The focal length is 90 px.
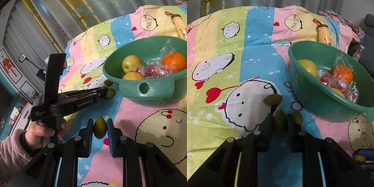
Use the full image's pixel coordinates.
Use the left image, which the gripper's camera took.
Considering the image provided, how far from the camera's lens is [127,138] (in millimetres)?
70

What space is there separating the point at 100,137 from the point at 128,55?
225 mm

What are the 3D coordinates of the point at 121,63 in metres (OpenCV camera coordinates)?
(0.076, -0.083, 0.227)

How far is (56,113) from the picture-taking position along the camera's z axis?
122 millimetres

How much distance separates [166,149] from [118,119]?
0.103m

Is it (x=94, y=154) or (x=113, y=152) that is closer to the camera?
(x=113, y=152)

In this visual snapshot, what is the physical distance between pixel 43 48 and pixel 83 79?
1.308 metres

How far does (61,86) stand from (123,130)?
460 mm

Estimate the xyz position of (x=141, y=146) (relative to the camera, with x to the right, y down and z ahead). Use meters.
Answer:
(0.042, 0.048, 0.060)

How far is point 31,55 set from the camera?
4.358 feet

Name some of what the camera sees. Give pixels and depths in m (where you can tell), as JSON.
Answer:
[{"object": "green bowl", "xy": [158, 92], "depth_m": 0.073}, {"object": "red strap", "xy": [169, 13]}, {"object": "yellow pear", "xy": [131, 64], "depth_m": 0.192}]

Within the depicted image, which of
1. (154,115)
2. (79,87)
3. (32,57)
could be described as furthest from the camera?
(32,57)

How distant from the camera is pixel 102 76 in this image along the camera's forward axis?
0.312 metres

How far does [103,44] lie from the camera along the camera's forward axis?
0.477 metres

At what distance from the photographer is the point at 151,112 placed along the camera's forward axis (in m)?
0.125

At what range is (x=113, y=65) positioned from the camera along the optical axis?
210 mm

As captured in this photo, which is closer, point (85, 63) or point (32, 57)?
point (85, 63)

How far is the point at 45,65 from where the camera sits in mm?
1445
